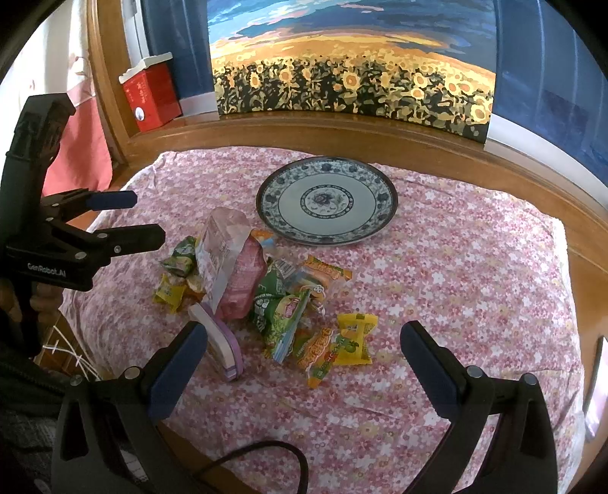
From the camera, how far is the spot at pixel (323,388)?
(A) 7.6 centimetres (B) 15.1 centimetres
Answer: B
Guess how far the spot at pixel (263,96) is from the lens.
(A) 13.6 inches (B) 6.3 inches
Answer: A
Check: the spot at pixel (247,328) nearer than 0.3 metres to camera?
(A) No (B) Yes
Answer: B
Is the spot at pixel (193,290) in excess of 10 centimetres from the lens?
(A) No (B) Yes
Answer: B
